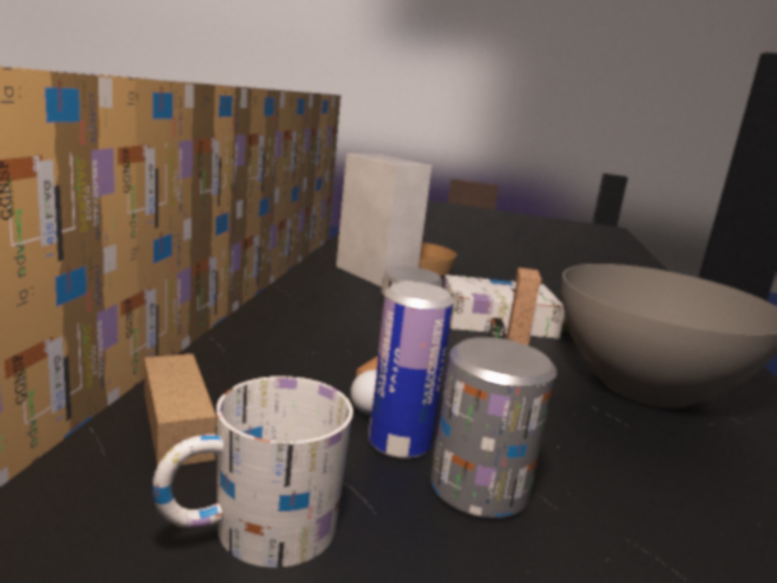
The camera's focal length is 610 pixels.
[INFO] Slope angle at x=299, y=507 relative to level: 88°
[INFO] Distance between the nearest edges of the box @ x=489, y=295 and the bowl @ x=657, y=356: 44 millimetres
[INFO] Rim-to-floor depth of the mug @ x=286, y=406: 82 millimetres
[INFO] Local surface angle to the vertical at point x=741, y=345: 7°
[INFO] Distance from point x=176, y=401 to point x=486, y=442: 230 millimetres
